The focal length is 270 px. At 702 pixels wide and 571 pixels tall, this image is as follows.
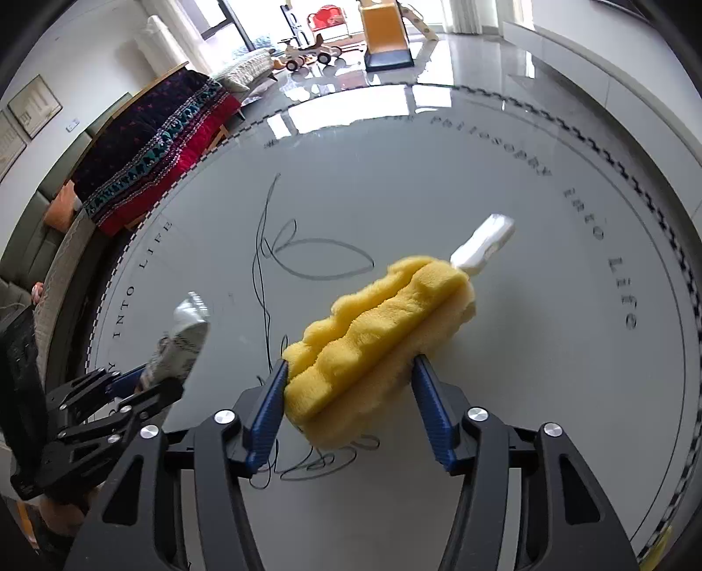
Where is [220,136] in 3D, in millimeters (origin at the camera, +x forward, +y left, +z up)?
(1365, 851, 1039)

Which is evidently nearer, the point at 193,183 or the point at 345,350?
the point at 345,350

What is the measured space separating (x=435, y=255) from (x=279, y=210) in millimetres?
152

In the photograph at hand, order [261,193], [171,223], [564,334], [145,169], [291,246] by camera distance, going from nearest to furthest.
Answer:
[564,334], [291,246], [261,193], [171,223], [145,169]

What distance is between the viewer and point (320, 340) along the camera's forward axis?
0.380 feet

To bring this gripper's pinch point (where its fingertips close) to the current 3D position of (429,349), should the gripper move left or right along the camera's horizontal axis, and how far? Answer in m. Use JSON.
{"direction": "right", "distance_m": 0.031}

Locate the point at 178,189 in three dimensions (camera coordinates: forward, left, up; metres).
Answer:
(0.356, 0.292, 0.182)

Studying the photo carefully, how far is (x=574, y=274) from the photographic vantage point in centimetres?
14.0

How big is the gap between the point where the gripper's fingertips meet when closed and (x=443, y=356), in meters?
0.054

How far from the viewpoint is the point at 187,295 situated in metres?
0.228

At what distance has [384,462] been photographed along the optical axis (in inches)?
5.05

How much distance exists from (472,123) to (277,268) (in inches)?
10.15

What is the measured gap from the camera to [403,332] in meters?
0.103

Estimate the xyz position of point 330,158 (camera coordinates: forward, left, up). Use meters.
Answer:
(0.258, 0.023, 0.146)

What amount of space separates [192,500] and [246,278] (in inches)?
7.60

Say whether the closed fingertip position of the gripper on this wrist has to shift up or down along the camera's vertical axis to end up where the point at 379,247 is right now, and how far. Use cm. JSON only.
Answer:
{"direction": "up", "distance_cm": 7.3}

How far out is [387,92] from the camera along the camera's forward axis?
0.305m

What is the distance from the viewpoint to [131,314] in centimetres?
25.1

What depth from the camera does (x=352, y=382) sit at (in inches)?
3.88

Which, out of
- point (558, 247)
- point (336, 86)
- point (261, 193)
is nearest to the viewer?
point (558, 247)

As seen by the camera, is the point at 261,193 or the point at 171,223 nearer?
the point at 261,193

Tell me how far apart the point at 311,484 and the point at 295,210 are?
0.218 m

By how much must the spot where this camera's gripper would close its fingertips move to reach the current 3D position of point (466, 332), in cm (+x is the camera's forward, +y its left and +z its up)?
(1.9, -6.6, 1.6)

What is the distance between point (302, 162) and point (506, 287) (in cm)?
24.0

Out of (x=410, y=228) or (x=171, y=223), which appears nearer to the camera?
(x=410, y=228)

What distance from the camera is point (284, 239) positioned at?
8.68 inches

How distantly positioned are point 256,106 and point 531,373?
2334 millimetres
